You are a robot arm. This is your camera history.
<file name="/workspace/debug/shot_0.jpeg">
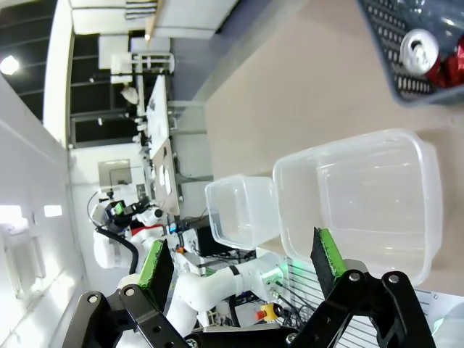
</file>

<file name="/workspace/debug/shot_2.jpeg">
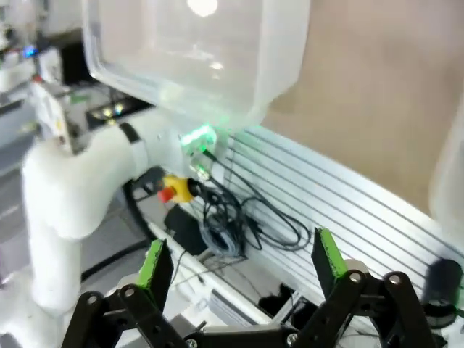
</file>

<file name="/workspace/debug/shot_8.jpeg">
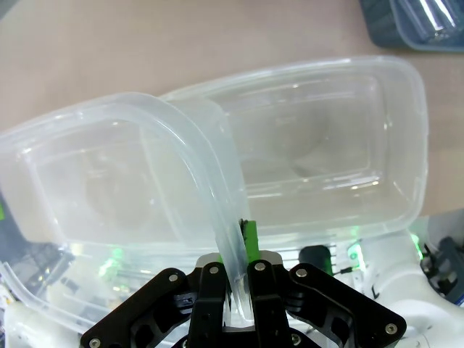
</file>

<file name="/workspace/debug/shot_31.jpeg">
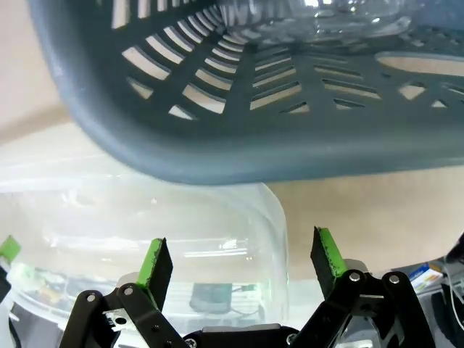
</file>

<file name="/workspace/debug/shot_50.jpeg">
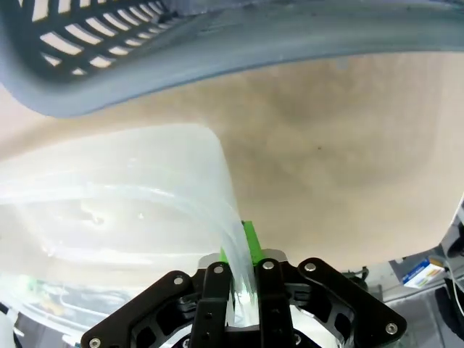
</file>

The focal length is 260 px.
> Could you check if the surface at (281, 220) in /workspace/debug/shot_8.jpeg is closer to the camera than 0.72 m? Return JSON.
{"estimate": true}
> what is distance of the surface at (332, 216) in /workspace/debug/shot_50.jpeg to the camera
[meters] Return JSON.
{"estimate_m": 0.230}
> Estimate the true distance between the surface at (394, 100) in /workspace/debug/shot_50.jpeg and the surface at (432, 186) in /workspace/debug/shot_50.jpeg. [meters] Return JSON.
{"estimate_m": 0.111}
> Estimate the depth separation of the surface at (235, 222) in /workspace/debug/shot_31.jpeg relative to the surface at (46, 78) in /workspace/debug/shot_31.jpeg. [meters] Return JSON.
{"estimate_m": 0.076}
